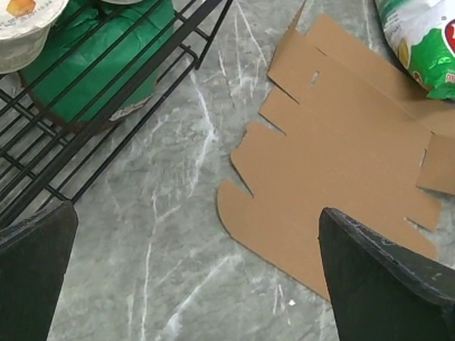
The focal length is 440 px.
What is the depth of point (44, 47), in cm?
28.3
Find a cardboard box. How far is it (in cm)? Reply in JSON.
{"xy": [356, 122], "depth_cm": 54.6}
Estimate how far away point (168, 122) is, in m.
0.459
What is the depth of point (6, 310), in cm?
10.2
